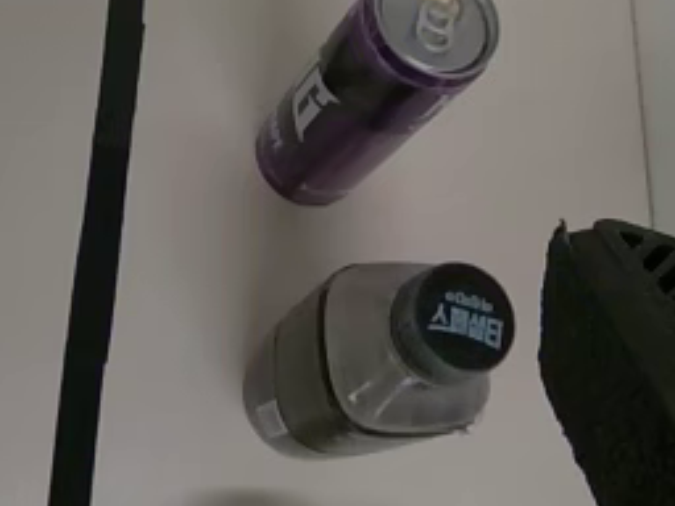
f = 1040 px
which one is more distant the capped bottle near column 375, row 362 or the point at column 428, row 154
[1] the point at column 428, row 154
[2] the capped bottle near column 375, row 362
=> [1] the point at column 428, row 154
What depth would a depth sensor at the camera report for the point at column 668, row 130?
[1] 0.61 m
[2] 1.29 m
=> [1] 0.61 m
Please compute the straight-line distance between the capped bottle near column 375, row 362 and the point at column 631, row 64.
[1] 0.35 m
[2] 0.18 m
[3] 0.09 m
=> [1] 0.35 m
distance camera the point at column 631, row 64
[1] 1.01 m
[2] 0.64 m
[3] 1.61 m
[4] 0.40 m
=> [2] 0.64 m
